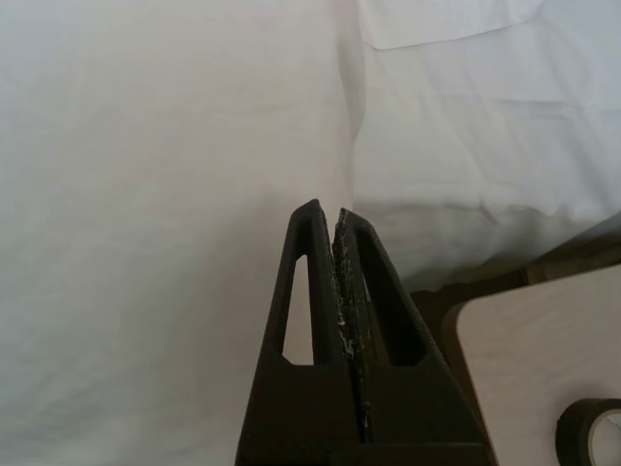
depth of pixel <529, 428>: 0.262 meters
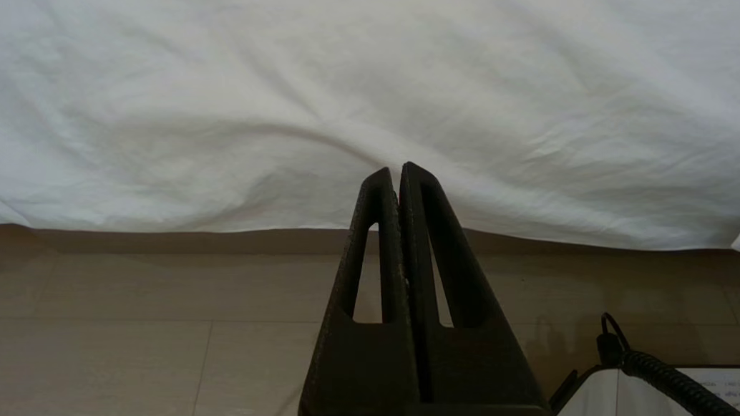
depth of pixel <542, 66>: 0.357 meters
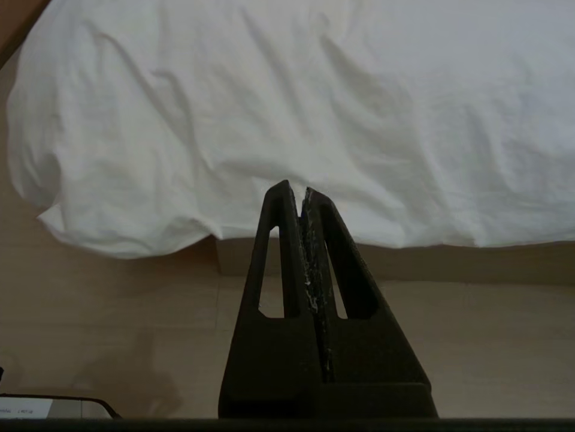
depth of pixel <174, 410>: 0.686 meters
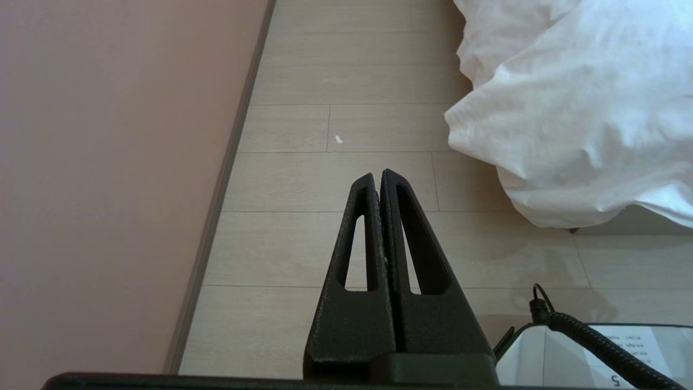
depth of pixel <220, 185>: 0.908 meters
